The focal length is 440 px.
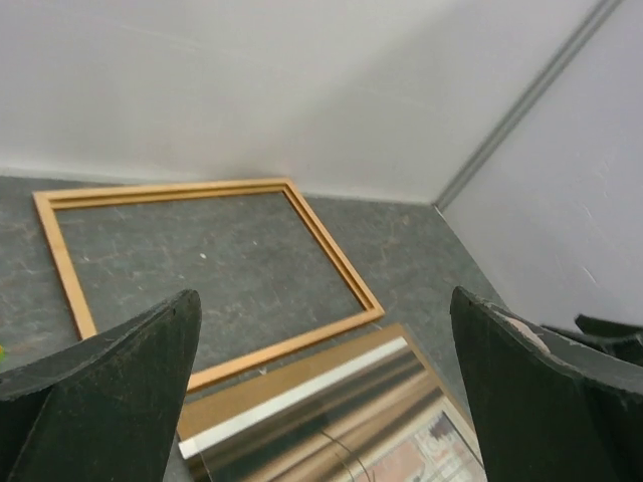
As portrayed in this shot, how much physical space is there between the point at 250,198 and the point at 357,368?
361 millimetres

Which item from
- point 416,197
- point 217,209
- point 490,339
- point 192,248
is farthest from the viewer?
point 416,197

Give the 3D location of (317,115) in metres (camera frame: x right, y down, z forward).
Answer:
(-0.006, -0.224, 0.779)

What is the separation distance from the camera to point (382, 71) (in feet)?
2.483

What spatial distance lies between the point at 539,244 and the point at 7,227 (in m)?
0.939

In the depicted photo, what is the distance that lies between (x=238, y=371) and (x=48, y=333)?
0.218 meters

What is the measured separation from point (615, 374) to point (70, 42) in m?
0.655

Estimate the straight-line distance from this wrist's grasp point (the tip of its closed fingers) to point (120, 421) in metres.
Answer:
0.075

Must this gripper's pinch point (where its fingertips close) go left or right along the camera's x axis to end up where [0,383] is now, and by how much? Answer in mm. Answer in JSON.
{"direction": "left", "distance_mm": 56}

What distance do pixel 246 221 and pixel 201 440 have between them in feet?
1.228

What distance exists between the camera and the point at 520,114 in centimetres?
94.7

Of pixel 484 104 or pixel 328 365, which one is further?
pixel 484 104

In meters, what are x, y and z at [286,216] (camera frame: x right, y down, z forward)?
(-0.064, -0.046, 0.811)

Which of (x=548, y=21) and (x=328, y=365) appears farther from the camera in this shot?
(x=548, y=21)

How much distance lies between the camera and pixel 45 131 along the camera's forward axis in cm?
61.6

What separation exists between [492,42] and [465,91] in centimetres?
10.2

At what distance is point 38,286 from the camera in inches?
20.50

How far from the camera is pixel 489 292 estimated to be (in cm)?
94.3

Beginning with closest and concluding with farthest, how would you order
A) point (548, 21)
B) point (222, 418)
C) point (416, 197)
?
1. point (222, 418)
2. point (548, 21)
3. point (416, 197)

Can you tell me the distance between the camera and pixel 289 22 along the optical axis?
62.9 centimetres

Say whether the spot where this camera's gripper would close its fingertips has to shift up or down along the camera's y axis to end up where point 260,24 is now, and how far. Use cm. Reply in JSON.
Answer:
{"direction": "up", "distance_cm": 32.7}

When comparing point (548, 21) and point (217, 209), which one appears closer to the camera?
point (217, 209)

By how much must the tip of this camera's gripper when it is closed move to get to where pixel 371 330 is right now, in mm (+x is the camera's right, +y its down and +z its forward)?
(80, 127, 556)

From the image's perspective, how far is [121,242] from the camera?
2.015 feet

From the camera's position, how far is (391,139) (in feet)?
2.933

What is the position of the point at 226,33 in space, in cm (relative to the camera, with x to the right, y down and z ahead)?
(-13.3, -29.0, 60.8)

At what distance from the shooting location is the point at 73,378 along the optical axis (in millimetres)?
77
